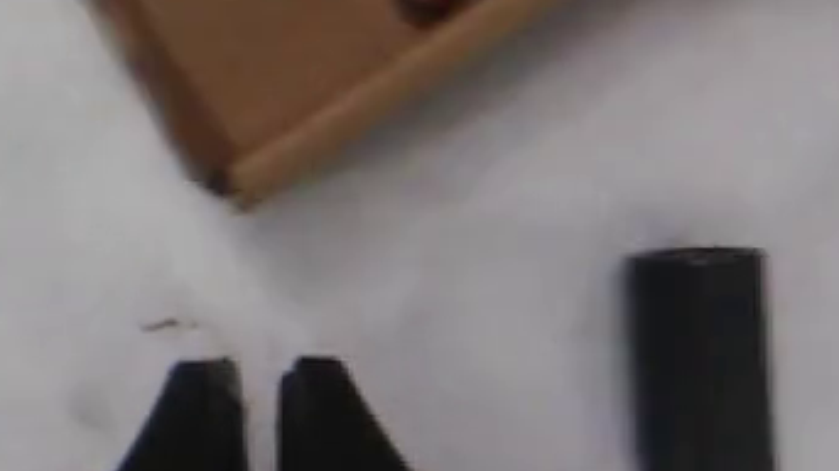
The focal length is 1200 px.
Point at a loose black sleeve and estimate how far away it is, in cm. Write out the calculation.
Pixel: (702, 376)
Endpoints: (628, 385), (772, 377)
Span in the image = √((772 − 628)² + (385 − 377)²) = 144 px
Physical span ≈ 2.0 cm
Distance from the camera = focal length × physical span ÷ span in the image = 1200 × 2.0 ÷ 144 = 16.7 cm
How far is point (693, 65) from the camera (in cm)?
17.9
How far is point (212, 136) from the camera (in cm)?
17.7
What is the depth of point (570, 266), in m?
0.18
